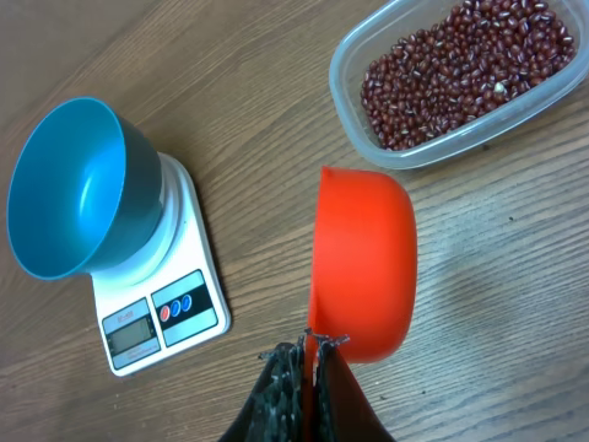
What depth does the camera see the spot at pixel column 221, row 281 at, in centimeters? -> Approximately 38.9cm
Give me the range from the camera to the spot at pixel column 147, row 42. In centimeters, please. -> Approximately 51.5cm
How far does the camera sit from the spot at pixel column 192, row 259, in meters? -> Approximately 0.382m
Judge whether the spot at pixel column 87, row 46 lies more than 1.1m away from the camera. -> No
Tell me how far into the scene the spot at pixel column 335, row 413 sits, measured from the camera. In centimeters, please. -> Approximately 6.2cm
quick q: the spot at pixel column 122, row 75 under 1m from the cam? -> Yes
